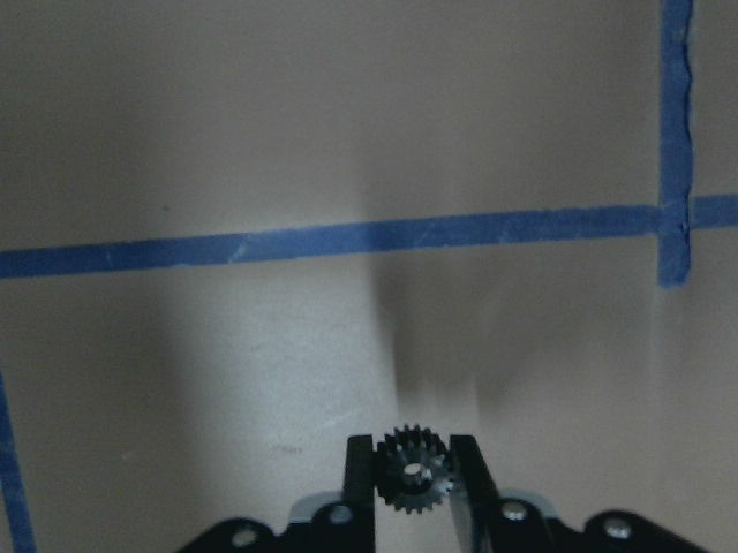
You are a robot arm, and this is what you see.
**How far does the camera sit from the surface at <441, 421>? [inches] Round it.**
The surface at <441, 421> sits about 7 inches away.

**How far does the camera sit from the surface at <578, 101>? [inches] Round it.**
The surface at <578, 101> sits about 6 inches away.

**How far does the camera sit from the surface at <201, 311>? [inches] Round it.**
The surface at <201, 311> sits about 7 inches away.

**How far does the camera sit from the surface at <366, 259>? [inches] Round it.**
The surface at <366, 259> sits about 7 inches away.

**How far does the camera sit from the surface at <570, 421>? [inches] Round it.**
The surface at <570, 421> sits about 7 inches away.

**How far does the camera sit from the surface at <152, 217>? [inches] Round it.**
The surface at <152, 217> sits about 7 inches away.

